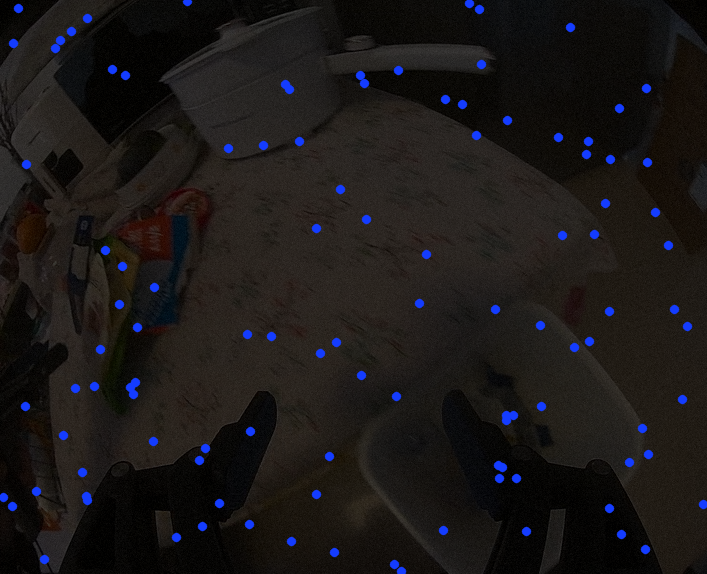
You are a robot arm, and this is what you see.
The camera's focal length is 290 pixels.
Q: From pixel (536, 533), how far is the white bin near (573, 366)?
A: 25.2 cm
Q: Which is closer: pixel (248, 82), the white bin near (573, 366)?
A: the white bin near (573, 366)
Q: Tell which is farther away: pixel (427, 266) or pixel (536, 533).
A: pixel (427, 266)
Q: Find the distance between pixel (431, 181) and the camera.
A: 27.6 cm
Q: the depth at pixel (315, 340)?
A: 21.9 cm
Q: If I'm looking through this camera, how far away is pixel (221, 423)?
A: 20.3 cm
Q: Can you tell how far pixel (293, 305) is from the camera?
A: 24.0 cm
